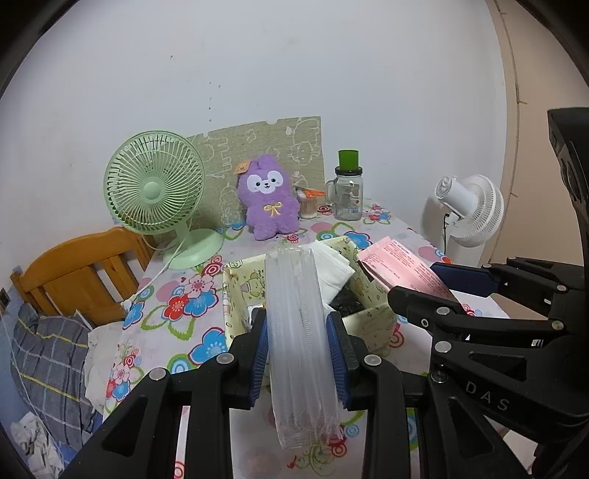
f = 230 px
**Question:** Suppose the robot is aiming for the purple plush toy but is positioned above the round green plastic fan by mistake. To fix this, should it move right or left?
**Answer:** right

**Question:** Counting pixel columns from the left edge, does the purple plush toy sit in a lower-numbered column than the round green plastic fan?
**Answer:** no

